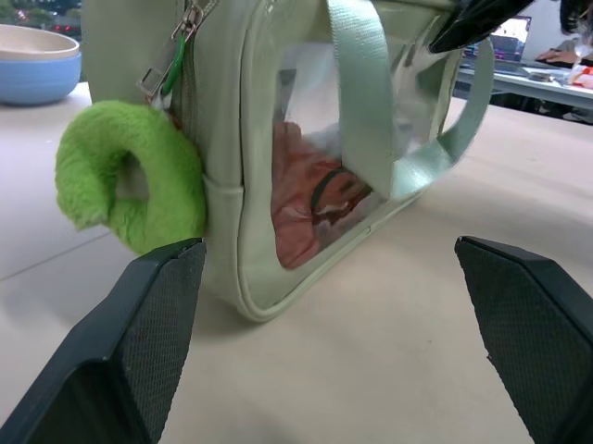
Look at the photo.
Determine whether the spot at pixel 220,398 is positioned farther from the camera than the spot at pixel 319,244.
Nope
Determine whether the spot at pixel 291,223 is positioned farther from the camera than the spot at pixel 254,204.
Yep
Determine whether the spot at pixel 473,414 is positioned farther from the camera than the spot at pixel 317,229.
Nope
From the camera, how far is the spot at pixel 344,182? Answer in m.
Approx. 0.195 meters
